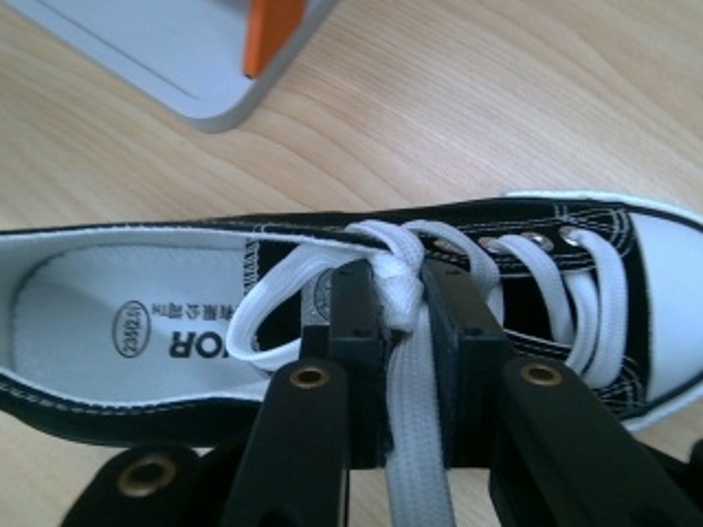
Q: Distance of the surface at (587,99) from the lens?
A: 21.2 centimetres
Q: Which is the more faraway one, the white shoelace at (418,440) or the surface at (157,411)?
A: The surface at (157,411)
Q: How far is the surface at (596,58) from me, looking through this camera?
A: 21.5 centimetres
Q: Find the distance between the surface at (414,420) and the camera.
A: 7.8 centimetres
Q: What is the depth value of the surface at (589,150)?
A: 20.7 centimetres
